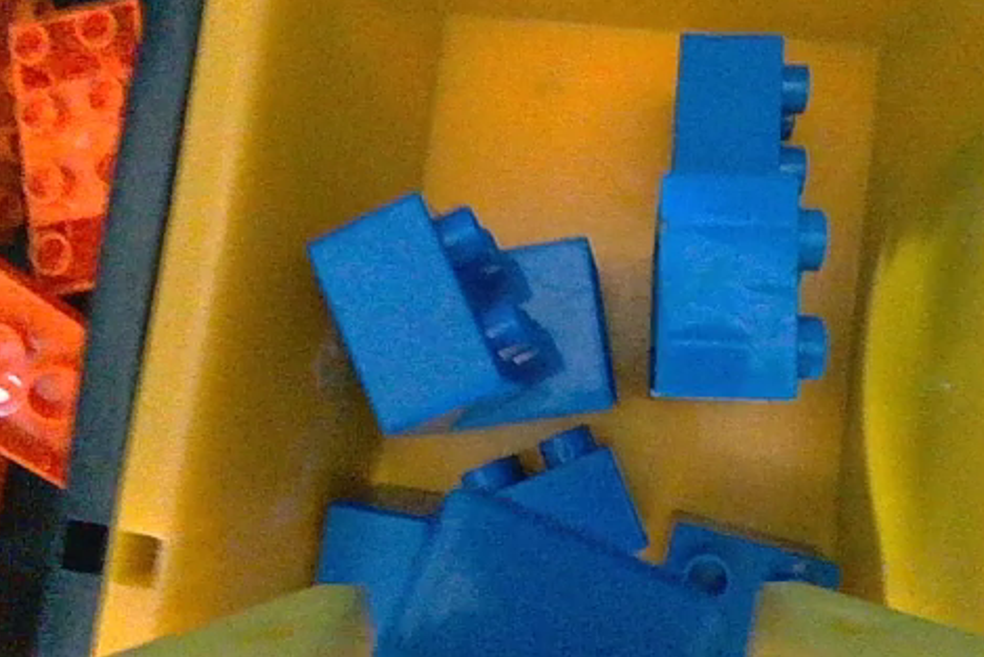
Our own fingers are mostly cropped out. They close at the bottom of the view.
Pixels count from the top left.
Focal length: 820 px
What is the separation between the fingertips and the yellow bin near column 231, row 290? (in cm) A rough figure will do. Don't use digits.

Six centimetres.

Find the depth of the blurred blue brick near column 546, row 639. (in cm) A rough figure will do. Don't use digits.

Nine centimetres.

